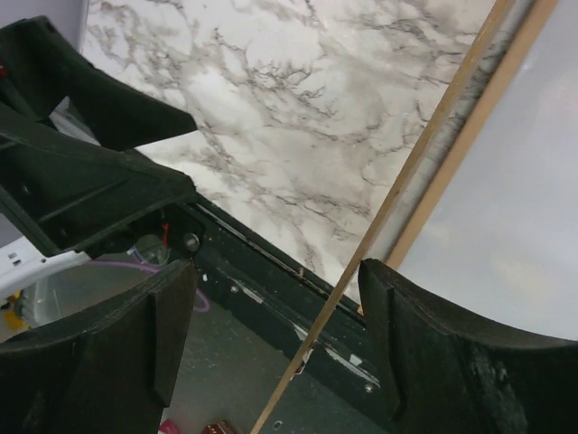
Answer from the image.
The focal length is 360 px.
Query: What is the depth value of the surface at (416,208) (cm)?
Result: 38.5 centimetres
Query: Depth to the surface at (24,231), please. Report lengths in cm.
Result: 18.1 centimetres
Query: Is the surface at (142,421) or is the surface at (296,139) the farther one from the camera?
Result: the surface at (296,139)
